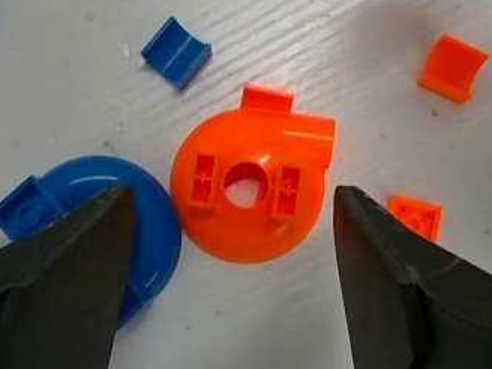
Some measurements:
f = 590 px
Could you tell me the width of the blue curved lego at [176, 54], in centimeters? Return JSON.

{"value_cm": 1.7}

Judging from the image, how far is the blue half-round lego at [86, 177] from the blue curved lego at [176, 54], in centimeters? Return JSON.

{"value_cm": 4.7}

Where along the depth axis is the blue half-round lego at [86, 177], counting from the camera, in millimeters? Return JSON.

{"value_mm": 168}

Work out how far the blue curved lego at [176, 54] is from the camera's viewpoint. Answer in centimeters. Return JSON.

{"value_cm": 18.3}

